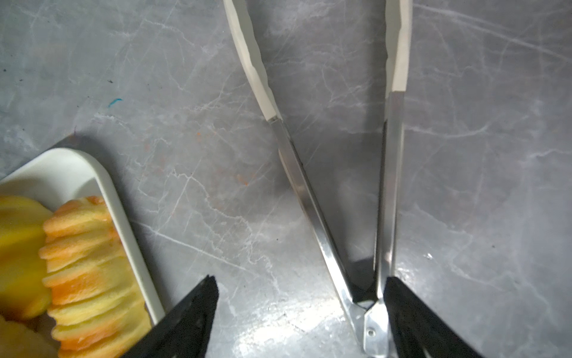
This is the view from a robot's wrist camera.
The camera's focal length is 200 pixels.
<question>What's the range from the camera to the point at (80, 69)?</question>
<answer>The depth is 15.6 cm.</answer>
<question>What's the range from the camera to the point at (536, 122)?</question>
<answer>The depth is 11.4 cm.</answer>
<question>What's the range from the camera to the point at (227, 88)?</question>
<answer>The depth is 14.0 cm.</answer>
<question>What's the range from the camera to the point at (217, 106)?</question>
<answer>The depth is 14.1 cm.</answer>
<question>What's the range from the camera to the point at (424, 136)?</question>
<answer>The depth is 12.3 cm.</answer>
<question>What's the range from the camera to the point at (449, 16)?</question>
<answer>The depth is 11.8 cm.</answer>
